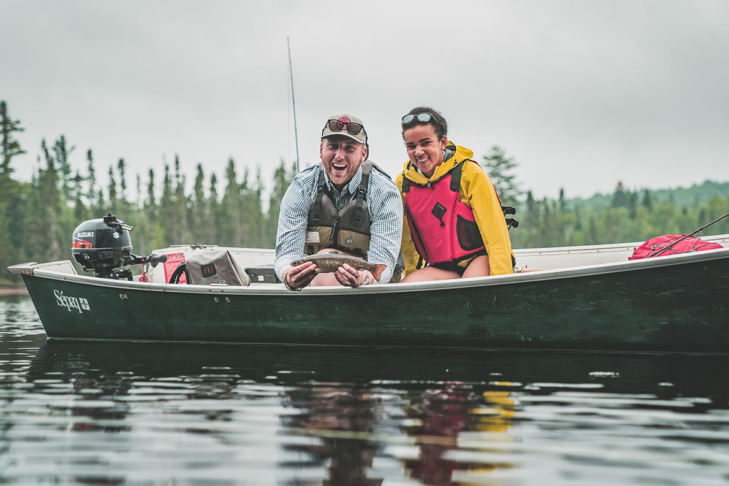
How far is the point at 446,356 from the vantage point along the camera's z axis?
5105mm

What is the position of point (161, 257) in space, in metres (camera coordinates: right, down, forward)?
(-2.25, 0.16, 7.01)

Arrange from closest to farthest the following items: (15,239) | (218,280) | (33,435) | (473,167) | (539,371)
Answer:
1. (33,435)
2. (539,371)
3. (473,167)
4. (218,280)
5. (15,239)

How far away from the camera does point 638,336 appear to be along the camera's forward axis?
15.7ft

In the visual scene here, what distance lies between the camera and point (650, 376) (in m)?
4.07

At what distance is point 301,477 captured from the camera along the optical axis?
2241mm

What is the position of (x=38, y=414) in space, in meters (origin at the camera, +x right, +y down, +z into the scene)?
(-1.77, 0.93, 3.42)

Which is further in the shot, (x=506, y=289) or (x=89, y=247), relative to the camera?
(x=89, y=247)

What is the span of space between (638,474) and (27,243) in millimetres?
54497

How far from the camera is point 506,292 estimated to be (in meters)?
4.86

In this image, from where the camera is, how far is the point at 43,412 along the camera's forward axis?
348 cm

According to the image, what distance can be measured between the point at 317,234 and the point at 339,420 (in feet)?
7.96

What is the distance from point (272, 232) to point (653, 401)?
65817 mm

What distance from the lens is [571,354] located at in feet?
16.4

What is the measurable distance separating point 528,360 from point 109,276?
452 cm

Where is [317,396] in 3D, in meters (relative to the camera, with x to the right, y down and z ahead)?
(-0.27, 0.88, 3.67)

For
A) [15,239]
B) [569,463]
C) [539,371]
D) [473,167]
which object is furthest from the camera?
[15,239]

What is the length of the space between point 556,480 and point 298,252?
3305 mm

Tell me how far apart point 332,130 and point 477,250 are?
1.59 m

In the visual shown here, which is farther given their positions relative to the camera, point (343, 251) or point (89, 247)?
point (89, 247)

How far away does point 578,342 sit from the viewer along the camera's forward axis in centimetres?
495

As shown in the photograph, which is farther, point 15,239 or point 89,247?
point 15,239

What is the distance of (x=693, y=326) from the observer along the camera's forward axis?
4.63m
